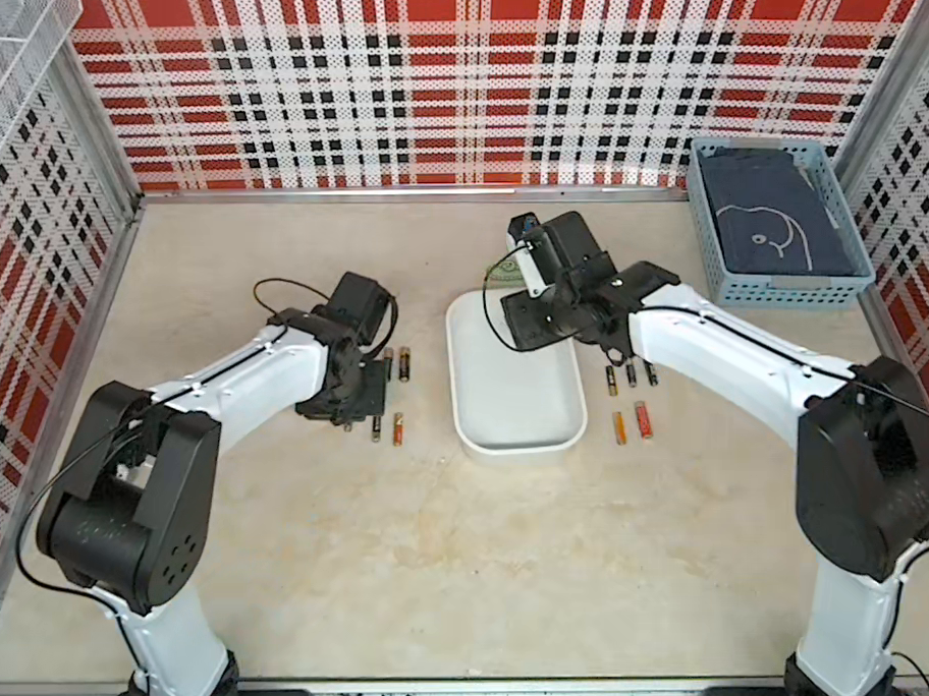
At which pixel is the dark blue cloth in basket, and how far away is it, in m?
(770, 213), 1.096 m
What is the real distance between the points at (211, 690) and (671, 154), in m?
1.004
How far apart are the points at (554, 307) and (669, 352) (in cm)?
17.3
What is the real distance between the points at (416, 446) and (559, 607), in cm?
25.7
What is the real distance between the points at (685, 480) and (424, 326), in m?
0.399
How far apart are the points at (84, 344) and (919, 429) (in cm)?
105.6
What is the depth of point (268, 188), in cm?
128.5
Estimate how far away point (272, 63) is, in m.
1.096
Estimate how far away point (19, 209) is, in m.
0.984
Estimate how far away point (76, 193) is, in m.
1.136
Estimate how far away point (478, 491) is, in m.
0.912
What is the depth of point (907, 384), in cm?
50.8
